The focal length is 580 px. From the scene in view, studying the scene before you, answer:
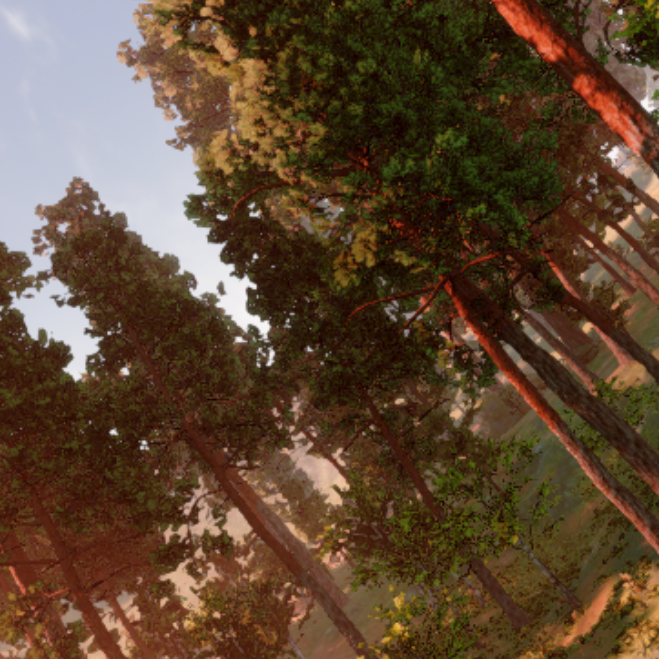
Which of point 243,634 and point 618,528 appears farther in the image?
point 243,634

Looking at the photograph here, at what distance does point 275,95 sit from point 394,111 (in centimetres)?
472

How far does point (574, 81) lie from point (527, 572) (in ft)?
87.1

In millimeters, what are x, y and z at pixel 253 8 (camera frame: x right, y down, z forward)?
(-2246, -9646, 18769)

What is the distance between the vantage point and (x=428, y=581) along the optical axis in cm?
2450

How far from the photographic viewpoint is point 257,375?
89.3 ft

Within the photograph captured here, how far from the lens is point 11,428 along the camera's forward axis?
1059 inches

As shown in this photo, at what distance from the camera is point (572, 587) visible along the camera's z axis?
77.8ft

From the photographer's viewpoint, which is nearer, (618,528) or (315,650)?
(618,528)

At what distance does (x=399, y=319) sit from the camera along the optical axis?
94.5ft

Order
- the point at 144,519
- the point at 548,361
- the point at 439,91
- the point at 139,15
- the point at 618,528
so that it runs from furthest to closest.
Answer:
the point at 139,15 > the point at 144,519 > the point at 618,528 > the point at 548,361 > the point at 439,91

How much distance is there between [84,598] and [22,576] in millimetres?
7995

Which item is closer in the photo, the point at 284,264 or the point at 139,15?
the point at 284,264

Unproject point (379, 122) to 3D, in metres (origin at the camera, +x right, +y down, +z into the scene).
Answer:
(1.43, -5.63, 16.67)

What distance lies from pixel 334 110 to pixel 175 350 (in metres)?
16.8

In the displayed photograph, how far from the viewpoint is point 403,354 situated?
91.8ft

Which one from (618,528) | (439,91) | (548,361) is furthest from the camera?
(618,528)

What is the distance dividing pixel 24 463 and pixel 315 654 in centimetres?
2461

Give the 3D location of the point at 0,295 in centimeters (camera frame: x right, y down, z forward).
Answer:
(-1692, -156, 3118)

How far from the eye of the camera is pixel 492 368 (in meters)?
19.7

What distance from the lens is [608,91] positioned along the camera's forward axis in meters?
14.9

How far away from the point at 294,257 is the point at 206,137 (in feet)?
130

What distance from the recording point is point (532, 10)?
622 inches
